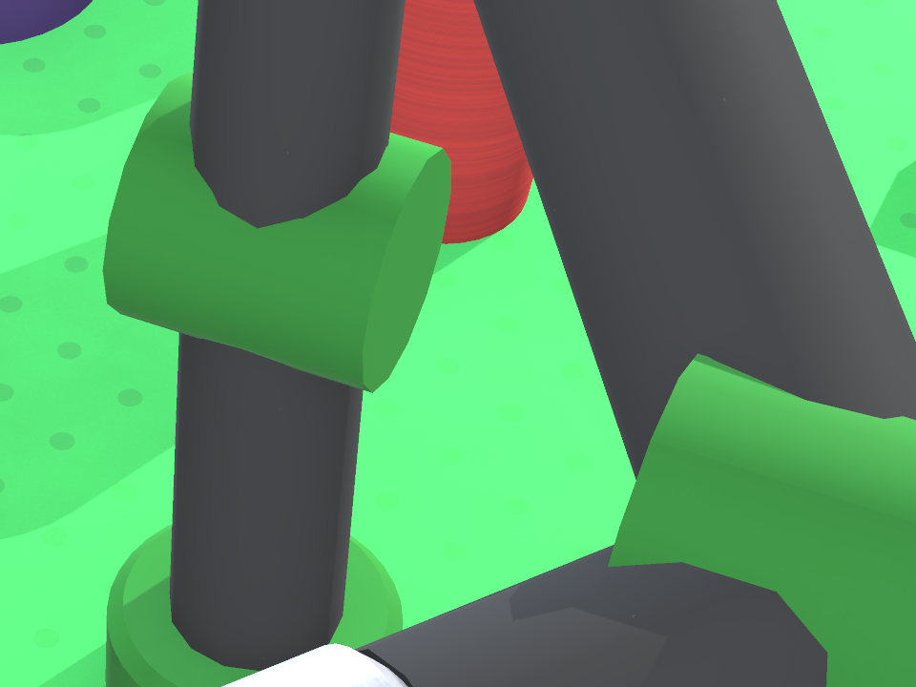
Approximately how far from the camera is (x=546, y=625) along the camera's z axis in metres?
0.431

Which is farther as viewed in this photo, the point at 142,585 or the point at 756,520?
the point at 142,585

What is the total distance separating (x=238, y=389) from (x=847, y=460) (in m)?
0.343

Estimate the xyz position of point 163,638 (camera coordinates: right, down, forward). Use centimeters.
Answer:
(-7.4, 7.4, 84.6)

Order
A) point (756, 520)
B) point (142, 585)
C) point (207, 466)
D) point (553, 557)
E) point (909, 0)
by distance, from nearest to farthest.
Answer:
point (756, 520), point (207, 466), point (142, 585), point (553, 557), point (909, 0)

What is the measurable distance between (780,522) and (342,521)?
15.25 inches

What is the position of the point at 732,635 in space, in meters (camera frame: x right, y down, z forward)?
(0.035, 0.038, 0.434)

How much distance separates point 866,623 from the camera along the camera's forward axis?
435 mm

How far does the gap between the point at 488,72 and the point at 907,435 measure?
0.513 metres

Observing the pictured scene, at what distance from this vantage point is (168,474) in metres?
0.935

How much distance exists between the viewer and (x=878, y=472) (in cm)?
44.5

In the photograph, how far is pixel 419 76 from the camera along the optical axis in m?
0.959

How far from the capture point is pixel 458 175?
989mm

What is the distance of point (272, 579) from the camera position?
818mm

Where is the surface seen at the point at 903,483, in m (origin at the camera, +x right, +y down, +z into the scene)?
(0.059, 0.018, 0.444)

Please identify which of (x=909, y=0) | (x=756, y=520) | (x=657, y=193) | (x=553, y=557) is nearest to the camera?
(x=756, y=520)

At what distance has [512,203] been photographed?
101.3 cm

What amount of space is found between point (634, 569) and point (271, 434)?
1.145ft

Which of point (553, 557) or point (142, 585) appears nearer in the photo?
point (142, 585)

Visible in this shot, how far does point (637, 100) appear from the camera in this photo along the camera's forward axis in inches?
19.36

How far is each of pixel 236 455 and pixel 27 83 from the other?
0.293m

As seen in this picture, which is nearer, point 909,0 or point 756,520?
point 756,520

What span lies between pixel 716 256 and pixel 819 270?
15 millimetres
